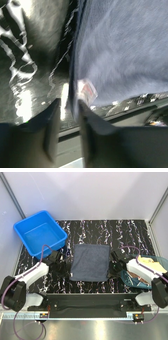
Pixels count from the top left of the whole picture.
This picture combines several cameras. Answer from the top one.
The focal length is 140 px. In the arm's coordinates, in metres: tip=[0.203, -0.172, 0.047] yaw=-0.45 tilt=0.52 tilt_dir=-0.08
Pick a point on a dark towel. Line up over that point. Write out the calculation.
Dark towel: pixel (126, 52)
Where the gripper would land: (55, 82)
Gap right in the picture ≈ 0.106 m
Gap up in the picture ≈ 0.024 m
Picture right, in the arm's axes = (cos(yaw), sin(yaw)) = (cos(-0.45), sin(-0.45)) = (0.900, -0.435)
Picture up, in the arm's axes = (-sin(yaw), cos(yaw)) = (0.435, 0.900)
Move = gap right × picture right + gap up × picture up = 0.106 × (0.900, -0.435) + 0.024 × (0.435, 0.900) = (0.106, -0.025) m
New position = tip + move = (0.203, -0.172) + (0.106, -0.025) = (0.309, -0.197) m
Distance to move = √(0.106² + (-0.025)²) = 0.109 m
Lined up already (within 0.02 m)? 0.109 ≥ 0.02, so no
